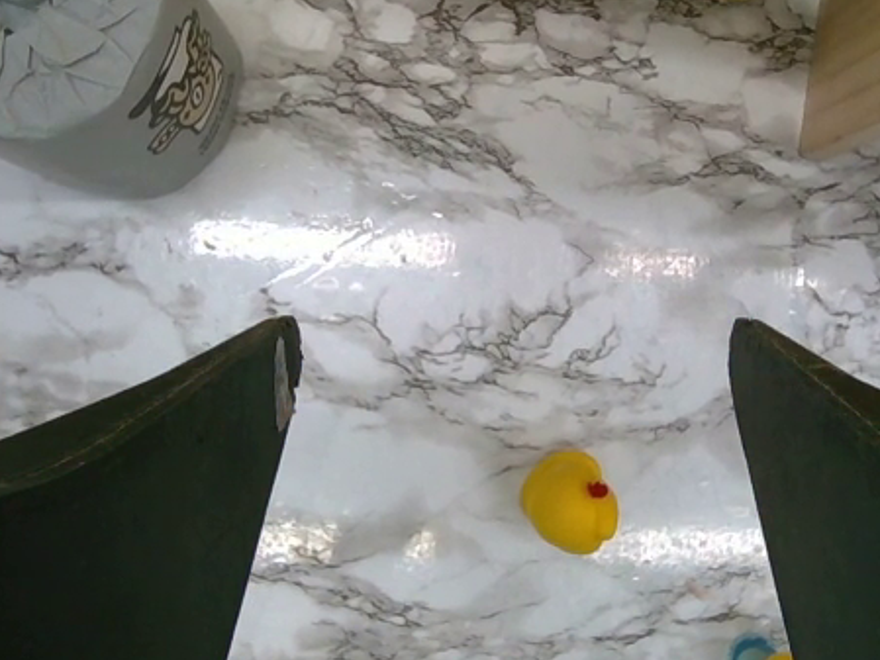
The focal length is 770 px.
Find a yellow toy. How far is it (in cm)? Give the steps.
Location: (567, 498)
Edge pixels: (547, 459), (592, 550)
Size in pixels = √((592 - 547)² + (550 - 459)²) = 102 px
True size ≈ 4.5 cm
Depth = focal length × true size / size in pixels = 770 × 4.5 / 102 = 34.0 cm
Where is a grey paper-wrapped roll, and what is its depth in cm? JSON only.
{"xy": [71, 47], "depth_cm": 25.2}
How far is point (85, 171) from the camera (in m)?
0.30
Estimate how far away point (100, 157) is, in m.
0.29
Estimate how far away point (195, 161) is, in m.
0.35
